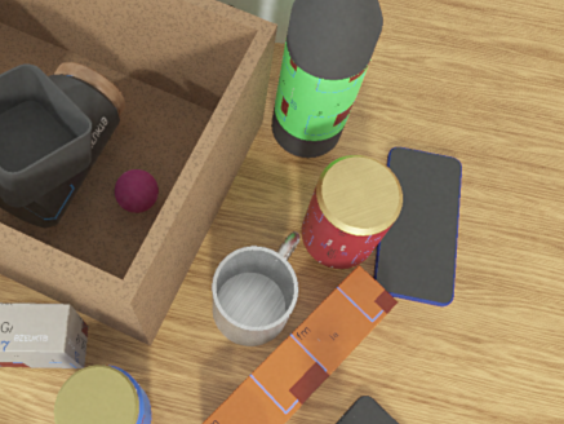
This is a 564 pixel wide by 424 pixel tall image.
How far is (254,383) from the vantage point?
568 mm

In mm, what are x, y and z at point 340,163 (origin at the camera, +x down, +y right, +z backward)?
(-42, 50, -569)

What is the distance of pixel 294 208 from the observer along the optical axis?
669mm

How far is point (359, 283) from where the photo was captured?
61.0cm

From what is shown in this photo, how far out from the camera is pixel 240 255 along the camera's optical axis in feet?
1.891

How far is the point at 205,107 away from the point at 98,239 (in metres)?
0.181

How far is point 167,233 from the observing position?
0.468 meters

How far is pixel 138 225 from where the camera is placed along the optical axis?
642mm

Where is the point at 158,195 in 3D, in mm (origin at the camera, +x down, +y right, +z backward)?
(-16, -121, -635)

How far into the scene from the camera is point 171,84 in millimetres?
681

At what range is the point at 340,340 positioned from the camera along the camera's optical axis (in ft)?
1.933

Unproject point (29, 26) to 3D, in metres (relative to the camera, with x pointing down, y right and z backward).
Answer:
(-0.203, -0.277, -0.692)

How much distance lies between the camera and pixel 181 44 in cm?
60.5

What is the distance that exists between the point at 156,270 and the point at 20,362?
173mm
